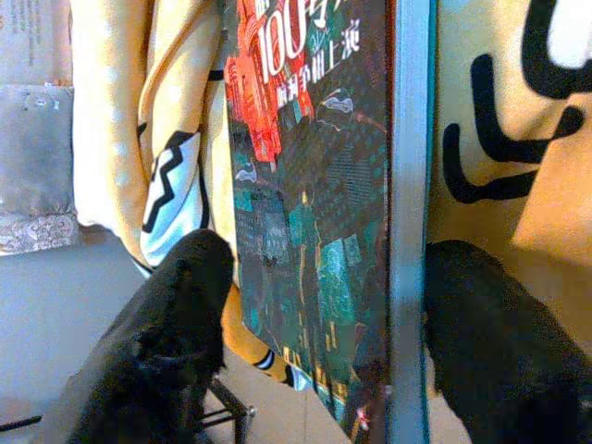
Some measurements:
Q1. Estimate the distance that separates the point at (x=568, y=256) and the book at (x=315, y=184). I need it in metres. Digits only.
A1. 0.071

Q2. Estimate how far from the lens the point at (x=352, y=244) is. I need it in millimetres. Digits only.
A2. 103

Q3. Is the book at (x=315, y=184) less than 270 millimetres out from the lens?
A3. Yes.

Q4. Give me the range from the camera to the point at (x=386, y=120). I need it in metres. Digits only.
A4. 0.085

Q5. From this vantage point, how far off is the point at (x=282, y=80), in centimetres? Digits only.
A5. 14.1

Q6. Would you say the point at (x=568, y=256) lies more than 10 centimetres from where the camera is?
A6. No.

